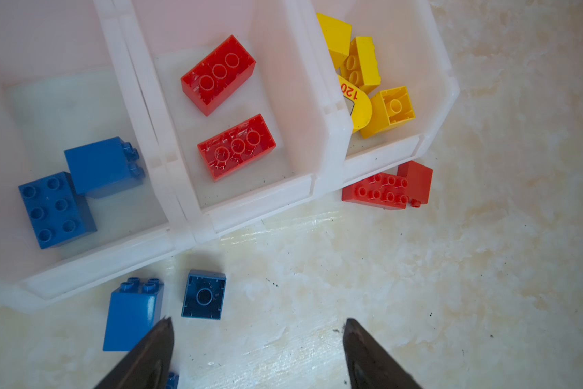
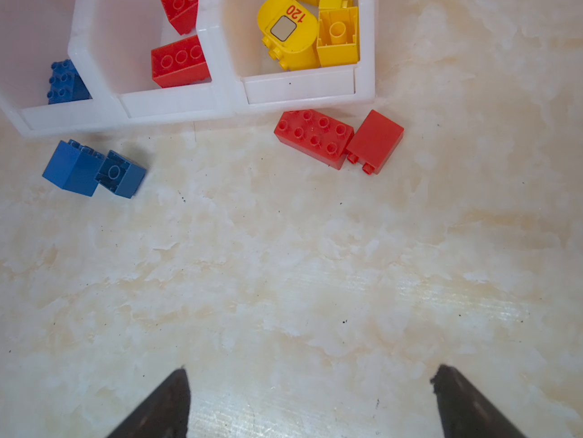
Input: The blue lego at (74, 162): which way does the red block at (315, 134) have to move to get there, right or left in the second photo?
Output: left
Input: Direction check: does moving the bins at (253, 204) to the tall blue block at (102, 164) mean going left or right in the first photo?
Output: left
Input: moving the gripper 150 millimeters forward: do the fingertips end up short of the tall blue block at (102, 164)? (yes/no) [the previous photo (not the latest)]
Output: no
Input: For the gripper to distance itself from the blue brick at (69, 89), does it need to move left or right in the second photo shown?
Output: right
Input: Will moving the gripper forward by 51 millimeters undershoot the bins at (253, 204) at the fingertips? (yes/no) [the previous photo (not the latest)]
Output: yes
